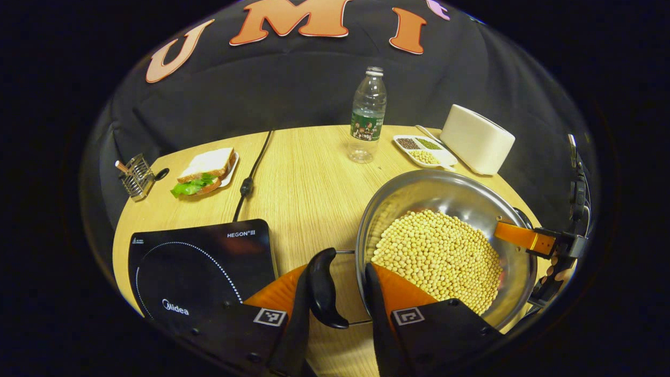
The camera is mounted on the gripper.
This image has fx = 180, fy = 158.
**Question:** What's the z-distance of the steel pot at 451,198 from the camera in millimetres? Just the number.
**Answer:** 243

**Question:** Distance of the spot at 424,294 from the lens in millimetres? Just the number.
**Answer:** 80

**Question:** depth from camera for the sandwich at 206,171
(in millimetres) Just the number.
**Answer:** 266

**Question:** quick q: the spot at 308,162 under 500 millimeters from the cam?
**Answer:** Yep

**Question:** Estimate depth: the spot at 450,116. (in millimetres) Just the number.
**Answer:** 414

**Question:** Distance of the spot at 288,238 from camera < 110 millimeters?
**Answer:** Nope

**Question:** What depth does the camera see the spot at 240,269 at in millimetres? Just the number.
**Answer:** 135

